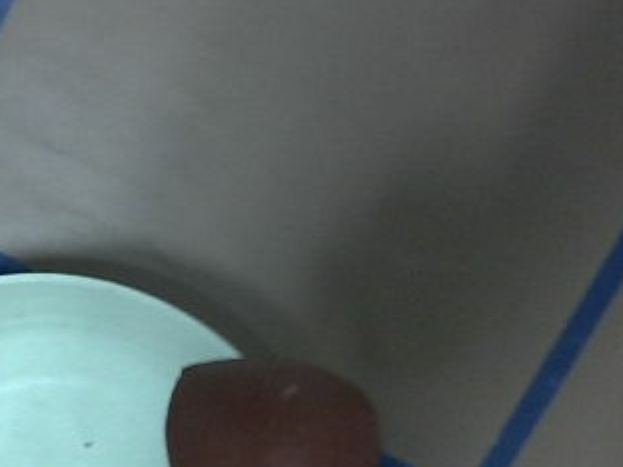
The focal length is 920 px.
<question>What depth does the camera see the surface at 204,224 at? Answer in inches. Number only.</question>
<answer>13.3</answer>
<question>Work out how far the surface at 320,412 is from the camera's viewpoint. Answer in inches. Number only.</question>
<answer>5.1</answer>
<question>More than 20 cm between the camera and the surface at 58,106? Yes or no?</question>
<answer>yes</answer>
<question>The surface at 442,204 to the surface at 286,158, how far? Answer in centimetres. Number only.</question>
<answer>5.8</answer>
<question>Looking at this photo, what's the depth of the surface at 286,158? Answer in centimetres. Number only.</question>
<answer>33.6</answer>
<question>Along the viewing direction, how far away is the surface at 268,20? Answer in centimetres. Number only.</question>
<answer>32.7</answer>
